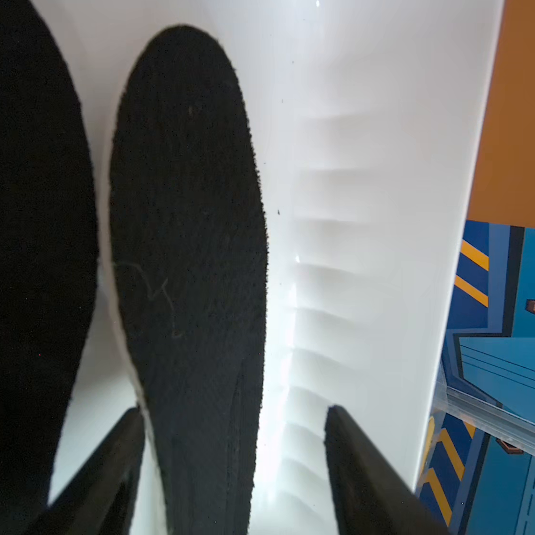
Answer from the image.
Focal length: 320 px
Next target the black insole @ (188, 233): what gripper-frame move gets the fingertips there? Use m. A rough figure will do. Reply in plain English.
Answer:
You'd move 0.02 metres left, 0.04 metres up and 0.03 metres forward.
